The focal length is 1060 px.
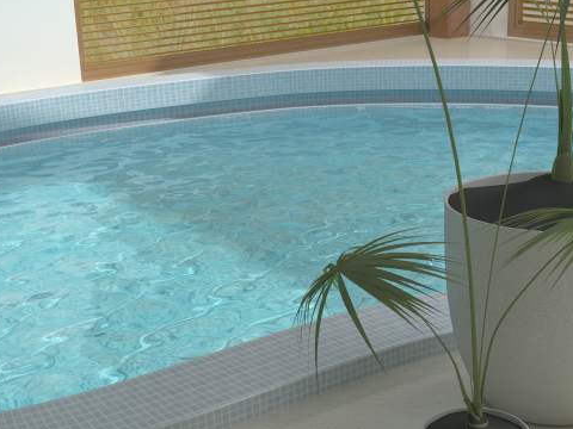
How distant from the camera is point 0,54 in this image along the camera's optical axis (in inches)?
351

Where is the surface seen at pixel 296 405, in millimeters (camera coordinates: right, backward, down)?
(32, -3306, 603)

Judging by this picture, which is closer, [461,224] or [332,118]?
[461,224]

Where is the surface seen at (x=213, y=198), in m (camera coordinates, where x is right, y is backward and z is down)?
(-0.46, -6.63, -0.10)

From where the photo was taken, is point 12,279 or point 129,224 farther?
point 129,224

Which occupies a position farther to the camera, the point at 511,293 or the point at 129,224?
the point at 129,224

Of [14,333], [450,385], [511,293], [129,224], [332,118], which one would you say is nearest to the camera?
[511,293]

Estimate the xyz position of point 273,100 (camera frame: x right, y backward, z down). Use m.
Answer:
(-0.11, -9.36, -0.99)

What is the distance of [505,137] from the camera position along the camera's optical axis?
7927 millimetres

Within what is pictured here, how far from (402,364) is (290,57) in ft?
23.6

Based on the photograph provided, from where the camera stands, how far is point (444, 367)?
11.6 ft

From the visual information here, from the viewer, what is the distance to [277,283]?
5.13m

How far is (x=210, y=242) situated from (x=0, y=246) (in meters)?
1.18

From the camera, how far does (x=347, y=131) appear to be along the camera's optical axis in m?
8.34

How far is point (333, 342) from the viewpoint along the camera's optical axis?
11.7 ft

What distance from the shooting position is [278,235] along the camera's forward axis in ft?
19.2

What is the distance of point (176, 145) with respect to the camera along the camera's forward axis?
810 centimetres

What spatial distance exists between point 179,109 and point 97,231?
322 cm

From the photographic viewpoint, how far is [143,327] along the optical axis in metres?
4.65

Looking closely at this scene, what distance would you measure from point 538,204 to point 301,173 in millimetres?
4211

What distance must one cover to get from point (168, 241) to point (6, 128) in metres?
2.99

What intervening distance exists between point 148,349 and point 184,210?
2081mm

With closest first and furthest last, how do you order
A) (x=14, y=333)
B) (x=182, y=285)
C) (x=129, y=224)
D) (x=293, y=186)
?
(x=14, y=333)
(x=182, y=285)
(x=129, y=224)
(x=293, y=186)
